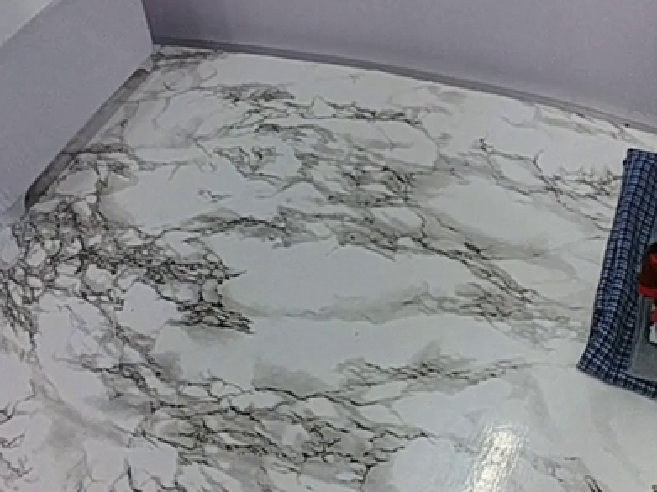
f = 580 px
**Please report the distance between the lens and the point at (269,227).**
485 mm

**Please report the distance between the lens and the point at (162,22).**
754 mm

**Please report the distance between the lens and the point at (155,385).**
408 mm

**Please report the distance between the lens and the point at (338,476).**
343 mm

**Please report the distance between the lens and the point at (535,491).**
311 mm

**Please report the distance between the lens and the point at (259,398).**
386 mm

